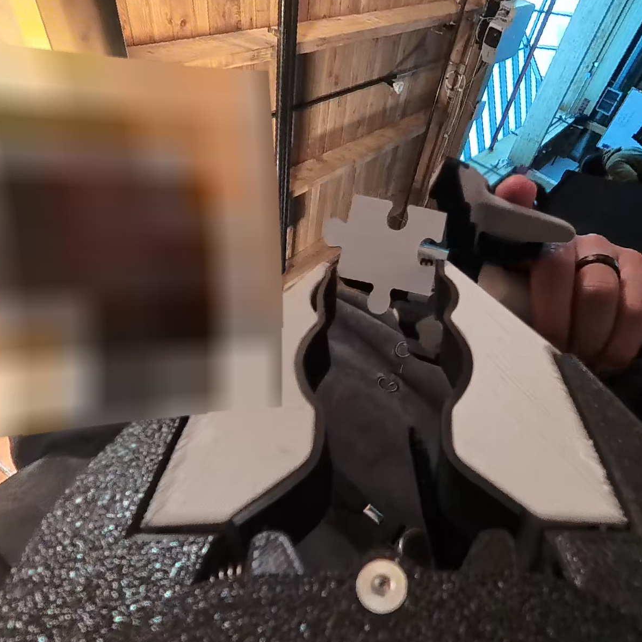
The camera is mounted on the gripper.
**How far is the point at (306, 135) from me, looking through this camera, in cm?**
~422.3 centimeters

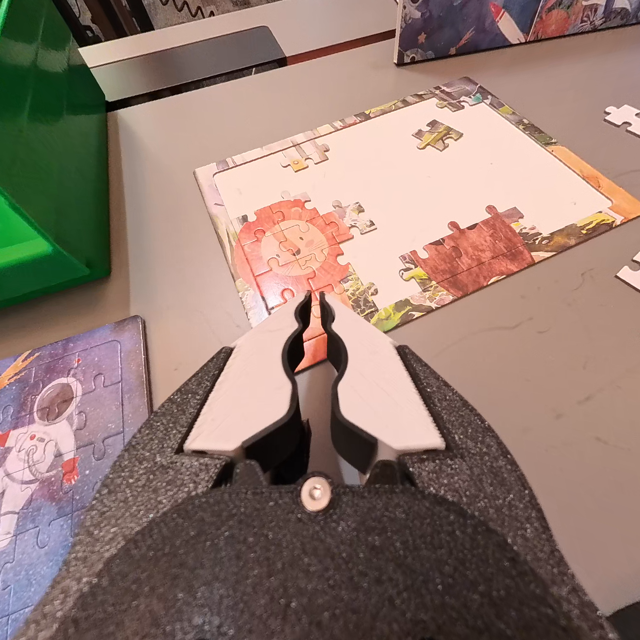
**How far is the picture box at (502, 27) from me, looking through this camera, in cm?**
~28.9 centimeters

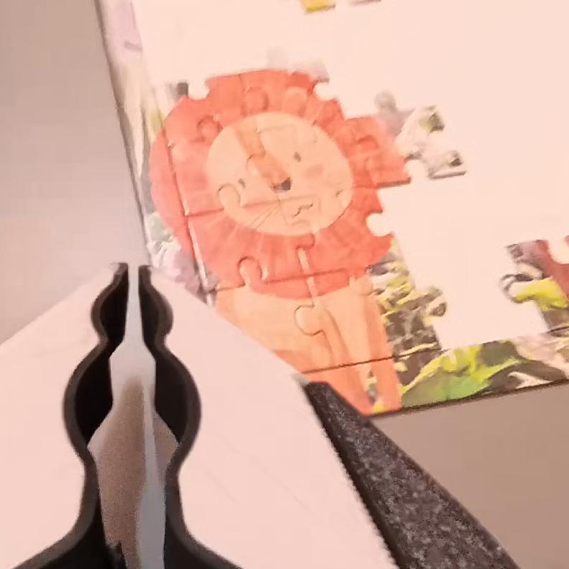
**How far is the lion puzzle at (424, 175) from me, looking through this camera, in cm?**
~22.7 centimeters

